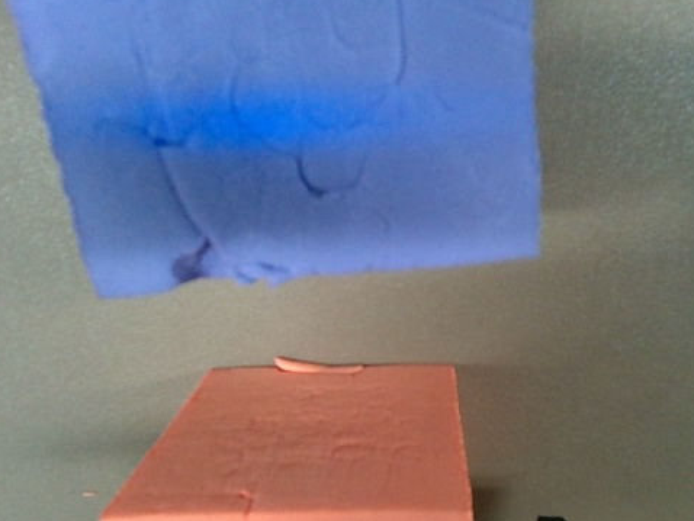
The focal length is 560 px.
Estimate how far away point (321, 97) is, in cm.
6.8
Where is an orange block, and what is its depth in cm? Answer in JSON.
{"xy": [299, 517], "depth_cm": 9.5}
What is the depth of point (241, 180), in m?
0.07
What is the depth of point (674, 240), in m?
0.14
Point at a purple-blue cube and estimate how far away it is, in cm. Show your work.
Position in the image: (283, 125)
Edges: (50, 139), (537, 139)
Size in the image = 537 - 50 = 487 px
Physical size: about 6.0 cm
Distance from the camera = focal length * physical size / size in the image = 560 * 6.0 / 487 = 6.9 cm
